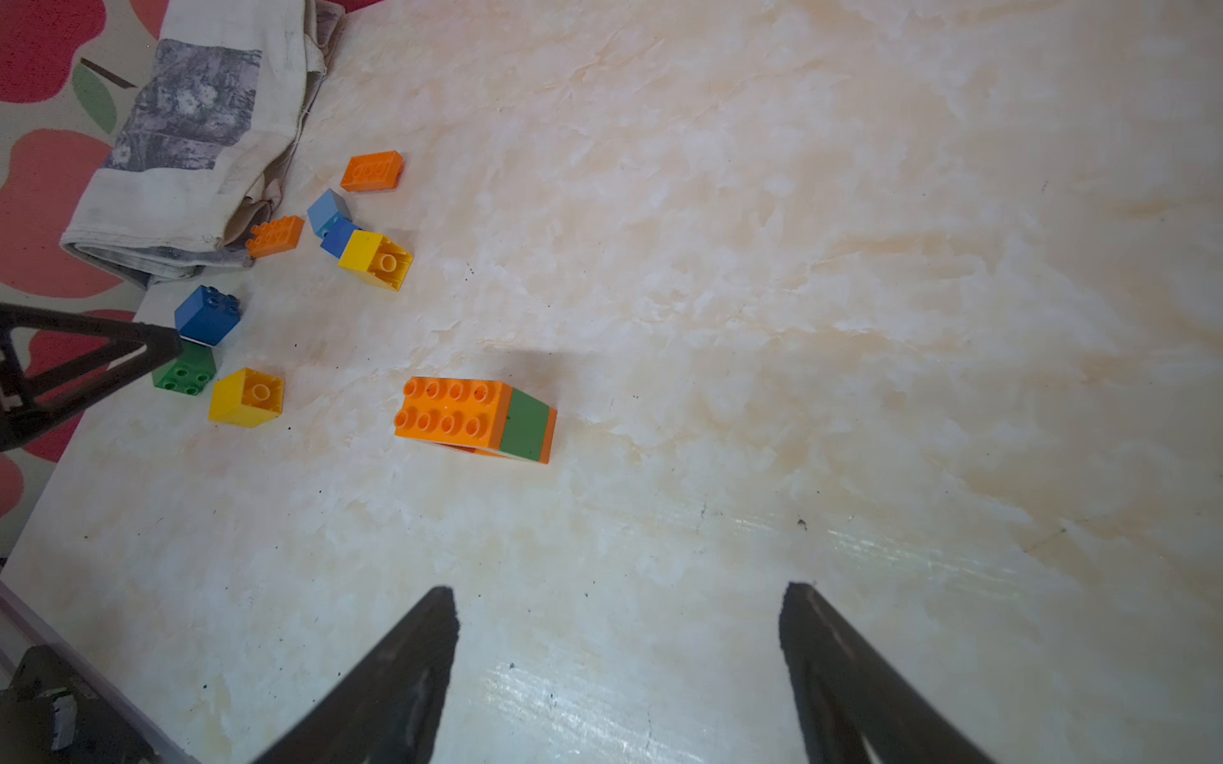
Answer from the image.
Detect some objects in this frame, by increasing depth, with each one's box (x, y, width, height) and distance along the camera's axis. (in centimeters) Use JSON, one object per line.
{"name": "orange and green block", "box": [394, 377, 163, 87], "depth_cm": 21.3}
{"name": "orange toy block", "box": [394, 377, 119, 73], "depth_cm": 21.9}
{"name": "green toy block", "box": [498, 388, 52, 74], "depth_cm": 23.6}
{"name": "yellow toy block", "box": [338, 230, 75, 61], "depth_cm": 34.2}
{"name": "yellow toy block", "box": [209, 369, 75, 59], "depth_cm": 34.8}
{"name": "blue toy block", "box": [321, 218, 41, 41], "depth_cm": 38.8}
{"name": "orange toy block", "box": [340, 151, 63, 41], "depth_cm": 40.2}
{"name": "blue toy block", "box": [308, 189, 43, 49], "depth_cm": 40.8}
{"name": "orange toy block", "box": [246, 216, 58, 42], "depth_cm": 43.3}
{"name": "folded cloth", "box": [61, 0, 283, 286], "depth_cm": 46.3}

